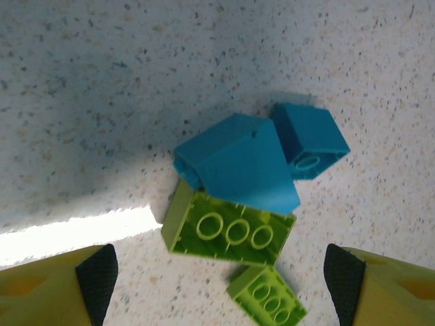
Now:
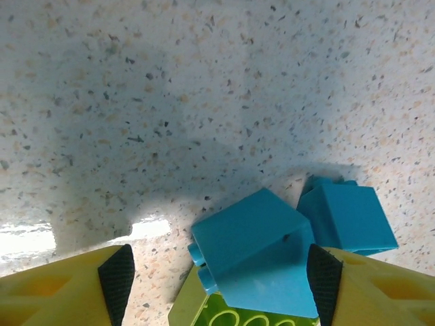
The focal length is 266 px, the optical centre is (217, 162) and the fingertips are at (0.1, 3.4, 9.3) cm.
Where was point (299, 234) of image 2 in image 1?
[265, 131]
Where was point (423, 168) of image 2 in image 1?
[371, 100]
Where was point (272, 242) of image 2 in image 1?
[243, 137]
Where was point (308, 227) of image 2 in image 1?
[273, 127]
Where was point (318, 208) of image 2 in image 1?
[282, 125]
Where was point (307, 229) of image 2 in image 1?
[272, 128]
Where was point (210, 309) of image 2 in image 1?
[196, 210]
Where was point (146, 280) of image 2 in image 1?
[138, 200]
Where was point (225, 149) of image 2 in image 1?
[198, 75]
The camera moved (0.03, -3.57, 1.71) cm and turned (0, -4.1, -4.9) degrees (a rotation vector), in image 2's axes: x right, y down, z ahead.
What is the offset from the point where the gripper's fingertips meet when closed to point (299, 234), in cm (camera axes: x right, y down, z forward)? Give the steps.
Match in image 1: (265, 131)
Lens distortion: small
Without the rotation = (265, 131) rotated by (0, 4.1, 4.9) degrees = (287, 136)
Disparity in y = 136 - 234 = -98 px
Pixels from centre = 136 - 162 = -26 px
Depth = (focal length · move down - pixels from centre · move ahead) / disparity = (266 · (-3.57) - (-26) · 1.71) / (-98) = (-949.62 - (-44.46)) / (-98) = -905.16 / (-98) = 9.2 cm
Right of the camera = (x - centre x) · depth / focal length = (299 - 217) · 9.2 / 266 = 2.8 cm
Down from the camera = (y - centre y) · depth / focal length = (234 - 162) · 9.2 / 266 = 2.5 cm
Offset = (right, down, depth) - fingertips = (2.8, 2.5, 9.2) - (0.1, 3.4, 9.3) = (2.7, -0.9, -0.1) cm
Between the fingers? maybe
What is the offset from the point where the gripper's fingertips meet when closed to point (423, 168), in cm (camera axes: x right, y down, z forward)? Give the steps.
Match in image 1: (371, 100)
Lens distortion: small
Without the rotation = (371, 100) rotated by (0, 4.1, 4.9) degrees = (403, 112)
Disparity in y = 112 - 168 = -56 px
Pixels from centre = 112 - 162 = -50 px
Depth = (focal length · move down - pixels from centre · move ahead) / disparity = (266 · (-3.57) - (-50) · 1.71) / (-56) = (-949.62 - (-85.5)) / (-56) = -864.12 / (-56) = 15.4 cm
Right of the camera ≈ 12.1 cm
Down from the camera ≈ 0.3 cm
Offset = (right, down, depth) - fingertips = (12.1, 0.3, 15.4) - (0.1, 3.4, 9.3) = (12.0, -3.1, 6.1) cm
Between the fingers? no
